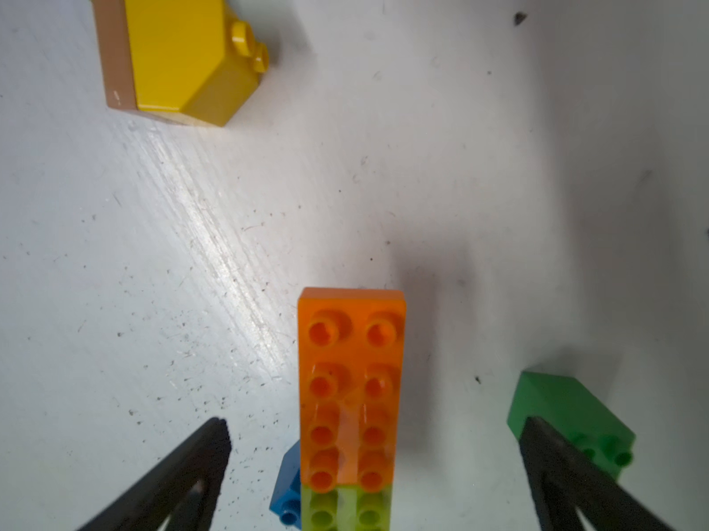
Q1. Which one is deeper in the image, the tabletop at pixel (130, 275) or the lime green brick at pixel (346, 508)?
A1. the tabletop

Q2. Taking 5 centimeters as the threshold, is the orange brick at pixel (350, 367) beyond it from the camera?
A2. yes

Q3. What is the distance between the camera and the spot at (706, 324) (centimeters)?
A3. 15 centimeters

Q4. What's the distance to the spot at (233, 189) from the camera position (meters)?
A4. 0.13 meters

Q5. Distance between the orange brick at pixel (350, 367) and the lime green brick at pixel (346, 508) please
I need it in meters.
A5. 0.05 meters

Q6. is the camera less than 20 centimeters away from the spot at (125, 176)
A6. yes

